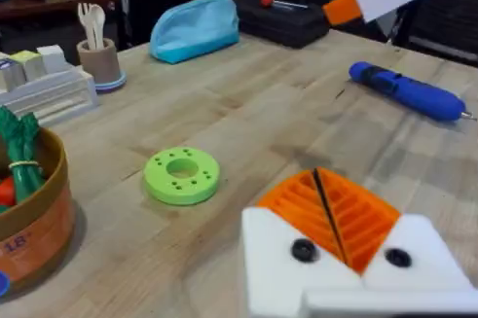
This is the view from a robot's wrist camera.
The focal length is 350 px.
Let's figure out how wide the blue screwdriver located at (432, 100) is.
About 0.041 metres
